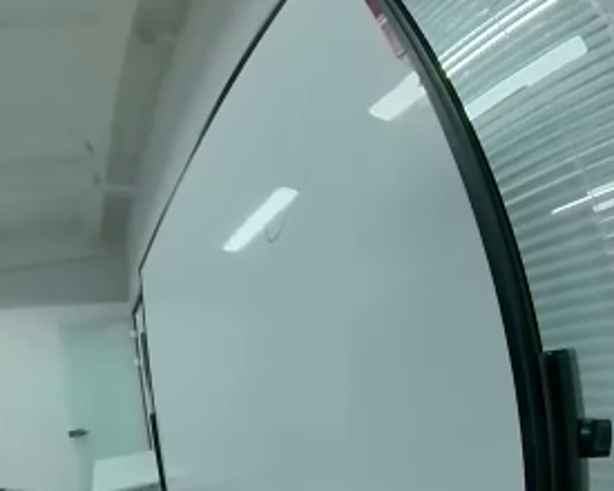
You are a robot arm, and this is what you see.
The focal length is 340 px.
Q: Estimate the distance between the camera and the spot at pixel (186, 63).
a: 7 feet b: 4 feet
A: a
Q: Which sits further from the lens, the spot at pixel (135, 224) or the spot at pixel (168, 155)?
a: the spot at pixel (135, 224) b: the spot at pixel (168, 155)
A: a
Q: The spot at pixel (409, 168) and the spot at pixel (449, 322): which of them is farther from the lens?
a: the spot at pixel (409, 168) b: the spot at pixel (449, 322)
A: a
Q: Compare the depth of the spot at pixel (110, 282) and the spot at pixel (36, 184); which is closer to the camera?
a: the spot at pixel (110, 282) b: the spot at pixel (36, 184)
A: b
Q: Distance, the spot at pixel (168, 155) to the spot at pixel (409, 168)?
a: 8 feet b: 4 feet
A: a
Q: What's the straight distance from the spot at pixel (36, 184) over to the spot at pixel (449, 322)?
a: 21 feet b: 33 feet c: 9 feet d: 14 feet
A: d
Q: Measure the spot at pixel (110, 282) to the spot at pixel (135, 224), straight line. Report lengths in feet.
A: 4 feet.
